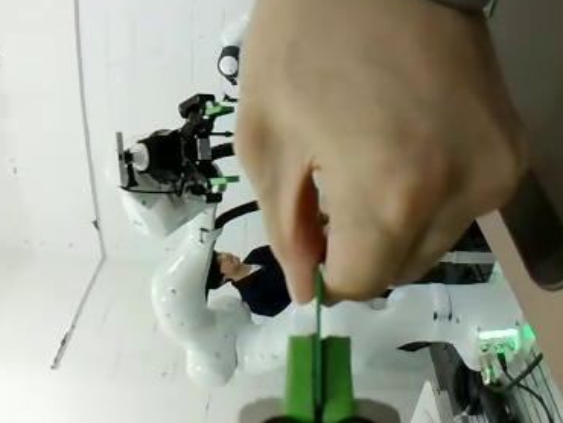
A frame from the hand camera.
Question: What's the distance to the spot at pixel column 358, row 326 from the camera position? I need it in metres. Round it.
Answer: 0.95 m

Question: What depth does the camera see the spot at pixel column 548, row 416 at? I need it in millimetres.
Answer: 807 mm

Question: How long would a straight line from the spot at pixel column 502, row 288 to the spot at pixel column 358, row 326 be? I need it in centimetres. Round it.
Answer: 29 cm

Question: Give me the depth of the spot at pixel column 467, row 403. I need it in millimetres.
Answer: 1126 mm

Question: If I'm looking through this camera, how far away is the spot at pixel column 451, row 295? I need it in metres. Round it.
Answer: 0.96 m

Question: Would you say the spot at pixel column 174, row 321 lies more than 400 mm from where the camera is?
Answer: yes

